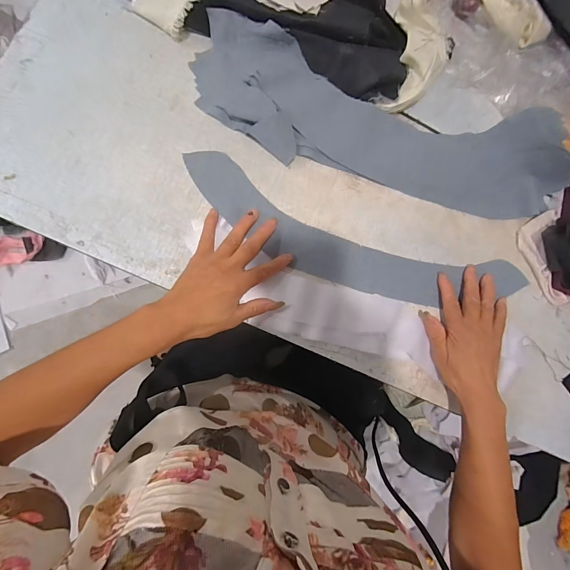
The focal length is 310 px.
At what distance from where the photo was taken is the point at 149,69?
390 mm

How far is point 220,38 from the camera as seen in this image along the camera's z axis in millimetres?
386

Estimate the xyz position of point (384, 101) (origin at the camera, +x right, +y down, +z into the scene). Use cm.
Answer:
(12.8, -23.1, 39.3)

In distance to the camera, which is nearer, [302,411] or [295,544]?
[295,544]

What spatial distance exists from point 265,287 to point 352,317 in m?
0.113

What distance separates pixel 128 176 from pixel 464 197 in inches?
16.84

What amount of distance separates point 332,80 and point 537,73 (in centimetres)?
28.3

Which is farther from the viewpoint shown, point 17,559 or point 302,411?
point 302,411

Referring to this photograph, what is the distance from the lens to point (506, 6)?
39.9 cm

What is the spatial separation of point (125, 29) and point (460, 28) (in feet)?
1.458

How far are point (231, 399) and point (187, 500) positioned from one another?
0.649ft

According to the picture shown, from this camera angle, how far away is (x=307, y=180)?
1.308 feet

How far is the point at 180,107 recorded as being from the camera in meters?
0.388

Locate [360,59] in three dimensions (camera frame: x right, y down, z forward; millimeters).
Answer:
(90, -266, 368)

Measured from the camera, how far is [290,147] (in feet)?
1.255

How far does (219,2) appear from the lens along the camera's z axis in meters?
0.368

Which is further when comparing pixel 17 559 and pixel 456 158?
pixel 456 158

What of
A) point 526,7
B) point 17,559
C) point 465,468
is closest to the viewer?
point 17,559

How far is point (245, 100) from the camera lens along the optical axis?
38.3 cm

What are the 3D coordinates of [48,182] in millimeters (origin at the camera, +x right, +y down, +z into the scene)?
(-261, -113, 366)

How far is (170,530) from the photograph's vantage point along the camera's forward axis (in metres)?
0.171

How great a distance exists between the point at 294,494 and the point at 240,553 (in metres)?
0.066

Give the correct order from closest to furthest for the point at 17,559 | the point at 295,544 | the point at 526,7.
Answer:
the point at 17,559
the point at 295,544
the point at 526,7
